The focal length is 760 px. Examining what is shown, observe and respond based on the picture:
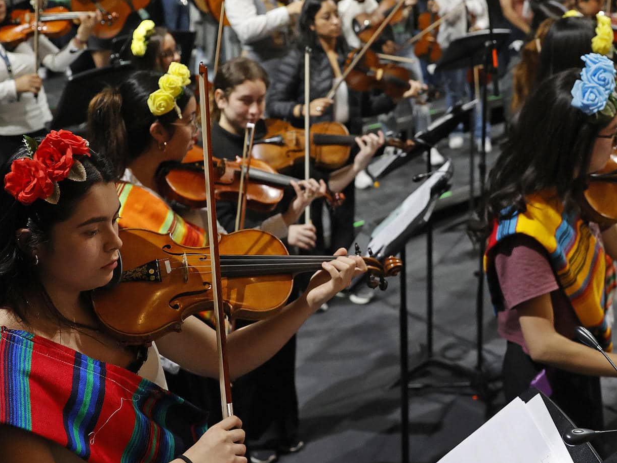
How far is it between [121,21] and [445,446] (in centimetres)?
389

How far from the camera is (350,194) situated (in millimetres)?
3833

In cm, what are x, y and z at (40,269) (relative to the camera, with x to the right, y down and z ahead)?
(-46, 6, 128)

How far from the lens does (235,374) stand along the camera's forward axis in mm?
1698

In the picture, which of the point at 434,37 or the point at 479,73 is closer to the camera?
the point at 479,73

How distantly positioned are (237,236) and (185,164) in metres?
0.59

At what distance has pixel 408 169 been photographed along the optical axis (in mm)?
5527

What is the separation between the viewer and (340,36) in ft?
13.4

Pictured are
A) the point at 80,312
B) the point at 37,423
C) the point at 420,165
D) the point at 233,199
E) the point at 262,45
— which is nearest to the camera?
the point at 37,423

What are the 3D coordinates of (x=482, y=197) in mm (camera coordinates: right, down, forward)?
(503, -100, 2218)

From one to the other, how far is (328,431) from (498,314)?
3.57 feet

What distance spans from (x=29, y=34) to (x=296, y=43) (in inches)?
54.9

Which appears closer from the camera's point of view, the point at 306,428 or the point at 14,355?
the point at 14,355

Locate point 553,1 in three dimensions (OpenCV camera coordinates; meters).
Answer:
(1.63, -1.53, 5.04)

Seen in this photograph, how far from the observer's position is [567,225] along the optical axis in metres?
1.96

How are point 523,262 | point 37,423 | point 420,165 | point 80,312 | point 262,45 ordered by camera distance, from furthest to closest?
point 420,165 > point 262,45 > point 523,262 > point 80,312 > point 37,423

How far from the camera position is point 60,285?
1305mm

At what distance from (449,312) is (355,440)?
115 centimetres

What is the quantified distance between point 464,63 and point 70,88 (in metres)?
2.17

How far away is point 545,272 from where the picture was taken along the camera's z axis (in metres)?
1.89

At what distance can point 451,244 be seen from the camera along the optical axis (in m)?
4.70

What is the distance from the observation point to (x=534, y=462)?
1.16 metres

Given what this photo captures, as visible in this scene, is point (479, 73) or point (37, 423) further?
point (479, 73)
